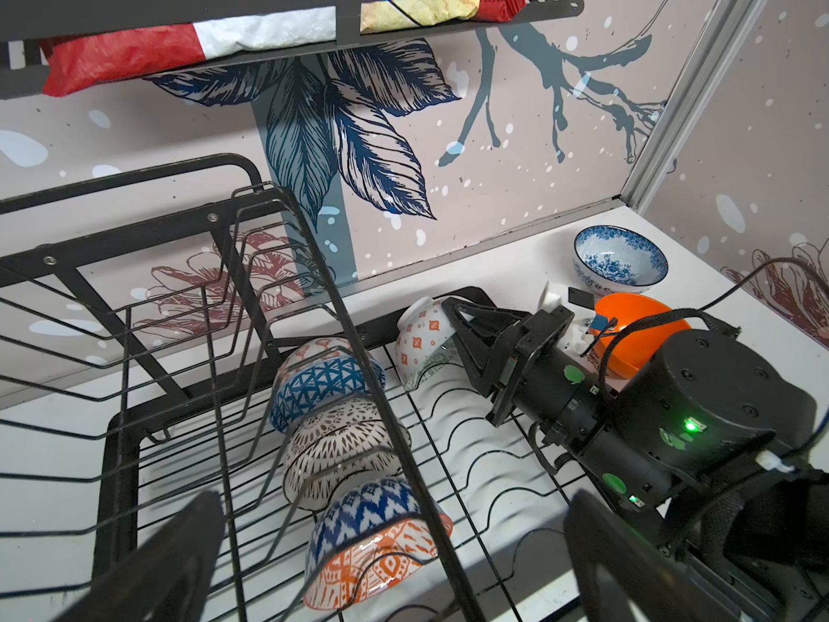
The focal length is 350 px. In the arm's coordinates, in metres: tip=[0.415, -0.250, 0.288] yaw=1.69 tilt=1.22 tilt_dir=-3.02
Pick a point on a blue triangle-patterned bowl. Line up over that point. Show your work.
Blue triangle-patterned bowl: pixel (320, 379)
Spot straight below the gripper: (388, 607)
Offset right in the picture ≈ -0.060 m
Offset up in the picture ≈ 0.138 m
Picture right, in the arm's axes = (cos(yaw), sin(yaw)) = (cos(1.69), sin(1.69)) = (-0.119, 0.993)
Picture up, in the arm's axes = (-sin(yaw), cos(yaw)) = (-0.993, -0.119)
Move = offset right × picture right + offset up × picture up = -0.060 × (-0.119, 0.993) + 0.138 × (-0.993, -0.119) = (-0.130, -0.076) m
Target = tip + move = (0.415, -0.250) + (-0.130, -0.076) = (0.285, -0.326) m
Distance to move = √((-0.130)² + (-0.076)²) = 0.151 m
Lined up already (within 0.02 m)? 0.151 ≥ 0.02, so no
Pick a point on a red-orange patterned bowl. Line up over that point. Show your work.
Red-orange patterned bowl: pixel (367, 546)
Spot straight below the gripper: (388, 607)
Offset right in the picture ≈ -0.014 m
Offset up in the picture ≈ 0.021 m
Picture right, in the arm's axes = (cos(yaw), sin(yaw)) = (cos(1.69), sin(1.69)) = (-0.119, 0.993)
Picture up, in the arm's axes = (-sin(yaw), cos(yaw)) = (-0.993, -0.119)
Move = offset right × picture right + offset up × picture up = -0.014 × (-0.119, 0.993) + 0.021 × (-0.993, -0.119) = (-0.019, -0.016) m
Target = tip + move = (0.415, -0.250) + (-0.019, -0.016) = (0.396, -0.266) m
Distance to move = √((-0.019)² + (-0.016)²) = 0.025 m
Lined up already (within 0.02 m)? 0.025 ≥ 0.02, so no
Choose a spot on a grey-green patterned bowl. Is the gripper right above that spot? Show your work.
Grey-green patterned bowl: pixel (419, 334)
Spot straight below the gripper: (388, 607)
Offset right in the picture ≈ 0.029 m
Offset up in the picture ≈ 0.186 m
Picture right, in the arm's axes = (cos(yaw), sin(yaw)) = (cos(1.69), sin(1.69)) = (-0.119, 0.993)
Picture up, in the arm's axes = (-sin(yaw), cos(yaw)) = (-0.993, -0.119)
Move = offset right × picture right + offset up × picture up = 0.029 × (-0.119, 0.993) + 0.186 × (-0.993, -0.119) = (-0.188, 0.007) m
Target = tip + move = (0.415, -0.250) + (-0.188, 0.007) = (0.227, -0.243) m
Distance to move = √((-0.188)² + 0.007²) = 0.188 m
Lined up (within 0.02 m)? 0.188 ≥ 0.02, so no
